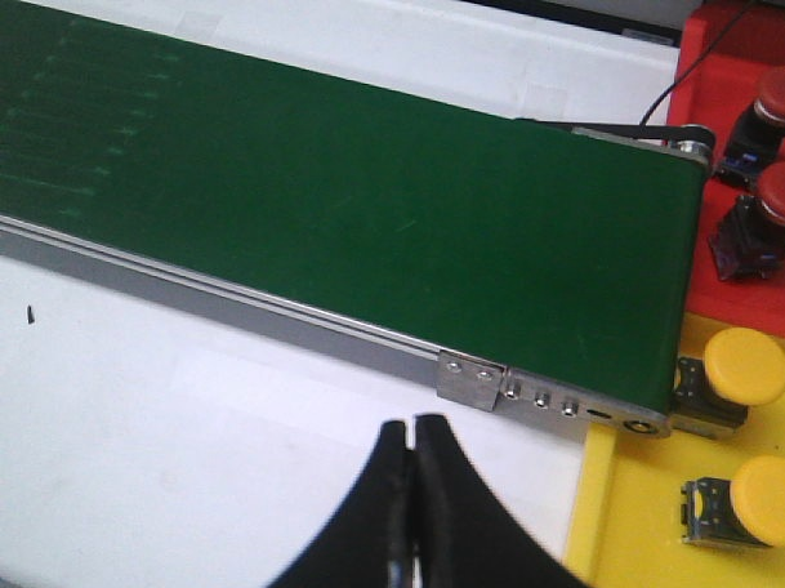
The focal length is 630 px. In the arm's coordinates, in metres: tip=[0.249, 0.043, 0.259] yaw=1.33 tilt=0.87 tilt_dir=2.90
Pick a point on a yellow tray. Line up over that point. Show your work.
Yellow tray: pixel (625, 548)
Going straight down, the gripper lands at: (424, 573)
Gap right in the picture ≈ 0.105 m
Gap up in the picture ≈ 0.018 m
Picture right, in the arm's axes = (cos(yaw), sin(yaw)) = (cos(1.33), sin(1.33)) = (0.238, 0.971)
Picture up, in the arm's axes = (-sin(yaw), cos(yaw)) = (-0.971, 0.238)
Move = gap right × picture right + gap up × picture up = 0.105 × (0.238, 0.971) + 0.018 × (-0.971, 0.238) = (0.008, 0.106) m
Goal = tip + move = (0.249, 0.043) + (0.008, 0.106) = (0.257, 0.149) m
Length of the move = √(0.008² + 0.106²) = 0.106 m
Lined up before the move (within 0.02 m)? 0.106 ≥ 0.02, so no
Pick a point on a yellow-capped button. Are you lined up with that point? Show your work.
Yellow-capped button: pixel (777, 503)
Going straight down, the gripper lands at: (424, 573)
Gap right in the picture ≈ 0.149 m
Gap up in the picture ≈ 0.024 m
Picture right, in the arm's axes = (cos(yaw), sin(yaw)) = (cos(1.33), sin(1.33)) = (0.238, 0.971)
Picture up, in the arm's axes = (-sin(yaw), cos(yaw)) = (-0.971, 0.238)
Move = gap right × picture right + gap up × picture up = 0.149 × (0.238, 0.971) + 0.024 × (-0.971, 0.238) = (0.012, 0.150) m
Goal = tip + move = (0.249, 0.043) + (0.012, 0.150) = (0.261, 0.193) m
Length of the move = √(0.012² + 0.150²) = 0.150 m
Lined up (within 0.02 m)? 0.150 ≥ 0.02, so no
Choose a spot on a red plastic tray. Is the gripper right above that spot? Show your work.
Red plastic tray: pixel (783, 306)
Going straight down, the gripper lands at: (424, 573)
Gap right in the picture ≈ 0.222 m
Gap up in the picture ≈ 0.153 m
Picture right, in the arm's axes = (cos(yaw), sin(yaw)) = (cos(1.33), sin(1.33)) = (0.238, 0.971)
Picture up, in the arm's axes = (-sin(yaw), cos(yaw)) = (-0.971, 0.238)
Move = gap right × picture right + gap up × picture up = 0.222 × (0.238, 0.971) + 0.153 × (-0.971, 0.238) = (-0.096, 0.252) m
Goal = tip + move = (0.249, 0.043) + (-0.096, 0.252) = (0.153, 0.295) m
Length of the move = √((-0.096)² + 0.252²) = 0.270 m
Lined up (within 0.02 m)? 0.270 ≥ 0.02, so no
